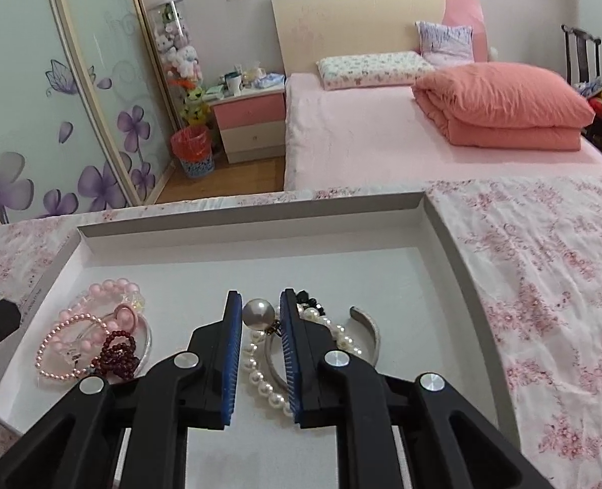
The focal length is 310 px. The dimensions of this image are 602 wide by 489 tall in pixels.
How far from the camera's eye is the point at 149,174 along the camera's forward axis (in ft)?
5.680

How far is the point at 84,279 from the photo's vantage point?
0.246 m

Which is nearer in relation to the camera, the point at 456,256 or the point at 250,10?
the point at 456,256

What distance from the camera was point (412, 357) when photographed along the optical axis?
16.9 cm

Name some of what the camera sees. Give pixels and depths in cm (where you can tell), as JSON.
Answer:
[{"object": "pearl earring", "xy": [258, 314], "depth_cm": 12.6}, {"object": "metal bangle", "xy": [368, 328]}, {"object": "pearl bracelet", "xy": [265, 388]}, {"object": "tray", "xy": [252, 217], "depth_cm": 24.9}, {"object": "red beads", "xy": [118, 351], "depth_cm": 17.5}]

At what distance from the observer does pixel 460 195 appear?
0.278m

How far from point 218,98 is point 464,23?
1782mm

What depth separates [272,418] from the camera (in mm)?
152

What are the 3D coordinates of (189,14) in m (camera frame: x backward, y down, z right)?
(-1.567, -1.539, -0.699)

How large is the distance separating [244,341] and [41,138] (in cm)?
129.8

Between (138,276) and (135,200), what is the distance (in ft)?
5.063

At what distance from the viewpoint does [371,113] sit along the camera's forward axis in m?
1.235

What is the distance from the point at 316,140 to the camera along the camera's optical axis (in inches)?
43.39

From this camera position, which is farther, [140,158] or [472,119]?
[140,158]

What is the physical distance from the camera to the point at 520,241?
0.222 metres

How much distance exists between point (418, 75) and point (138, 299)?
1.729 m

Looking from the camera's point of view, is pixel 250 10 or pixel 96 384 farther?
pixel 250 10

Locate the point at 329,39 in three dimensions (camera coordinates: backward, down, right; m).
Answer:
(-1.677, -1.298, 0.221)
